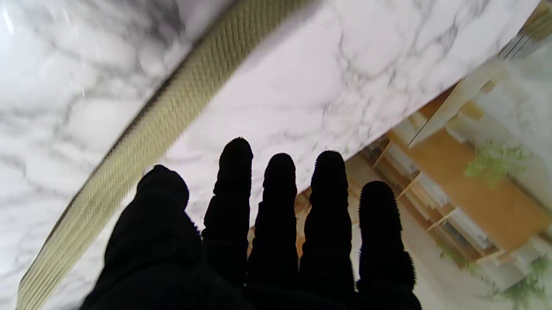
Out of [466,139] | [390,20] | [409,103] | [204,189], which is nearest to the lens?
[390,20]

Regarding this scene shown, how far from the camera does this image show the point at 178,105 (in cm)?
16.1

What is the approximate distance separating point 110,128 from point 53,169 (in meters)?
0.05

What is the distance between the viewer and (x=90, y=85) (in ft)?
0.41

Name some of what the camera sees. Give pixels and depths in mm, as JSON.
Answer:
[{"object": "belt", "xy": [173, 116], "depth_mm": 166}]

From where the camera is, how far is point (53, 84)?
11.6 centimetres

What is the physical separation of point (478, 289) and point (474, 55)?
53.3cm

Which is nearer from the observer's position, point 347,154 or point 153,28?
point 153,28

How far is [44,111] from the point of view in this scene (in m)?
0.12

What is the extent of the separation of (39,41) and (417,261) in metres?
0.77

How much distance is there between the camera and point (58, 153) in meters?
0.15

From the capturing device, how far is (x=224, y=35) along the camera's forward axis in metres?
0.14

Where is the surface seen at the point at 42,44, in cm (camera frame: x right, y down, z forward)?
(-10.0, -5.3, 10.1)

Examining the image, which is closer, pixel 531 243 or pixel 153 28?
pixel 153 28

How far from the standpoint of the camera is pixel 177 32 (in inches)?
4.95

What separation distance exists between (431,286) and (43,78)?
0.77m

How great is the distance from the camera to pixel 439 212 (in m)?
0.64

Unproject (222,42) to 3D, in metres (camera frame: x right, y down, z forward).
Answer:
(-0.030, -0.074, 0.143)
